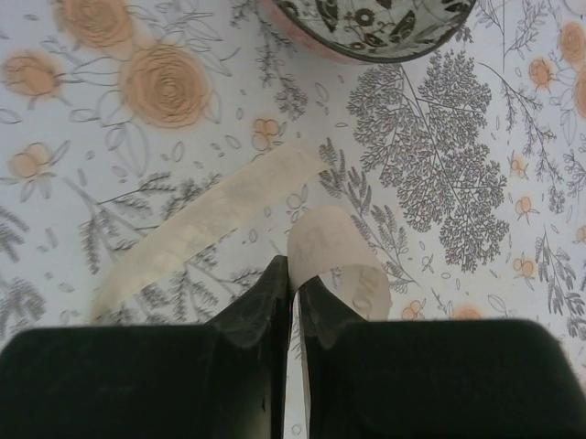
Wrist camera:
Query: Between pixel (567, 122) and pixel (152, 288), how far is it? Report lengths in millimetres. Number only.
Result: 307
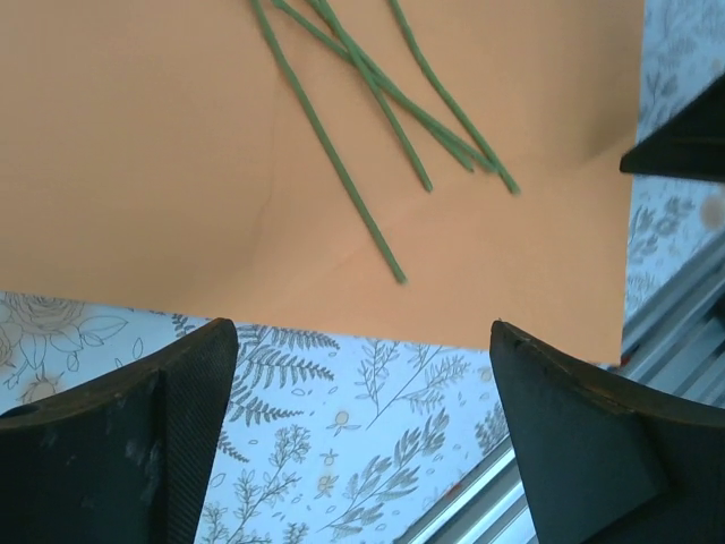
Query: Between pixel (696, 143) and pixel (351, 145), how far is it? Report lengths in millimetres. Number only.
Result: 215
